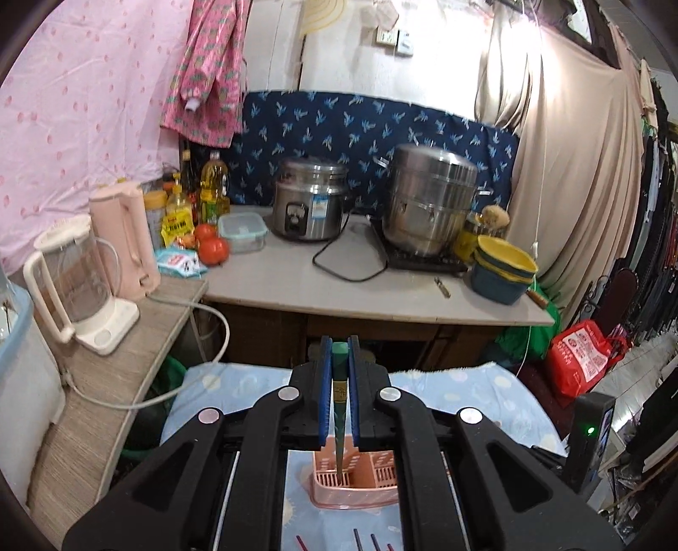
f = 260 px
- viewer distance to the pink kettle @ 127,237 (centimeters): 38.4
- the point at 180,165 distance from lens (centimeters): 78.3
- lens-to-point at 384,399 distance (centimeters): 7.2
- closer to camera (the point at 151,173 vs the point at 198,379): point at 198,379
- straight-line distance the point at 385,488 to the pink kettle @ 127,237 (centimeters): 57.4
